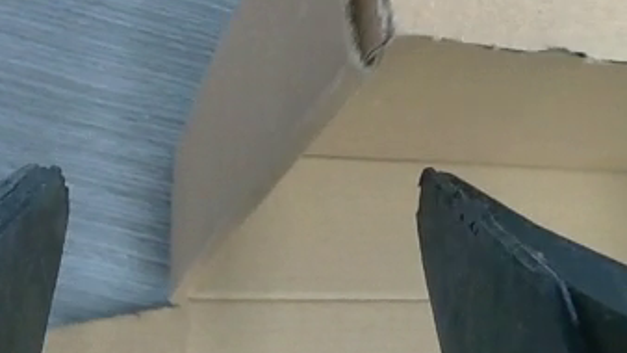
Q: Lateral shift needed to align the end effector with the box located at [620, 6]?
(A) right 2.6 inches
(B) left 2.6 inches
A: A
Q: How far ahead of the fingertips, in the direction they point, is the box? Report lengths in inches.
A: 0.5 inches
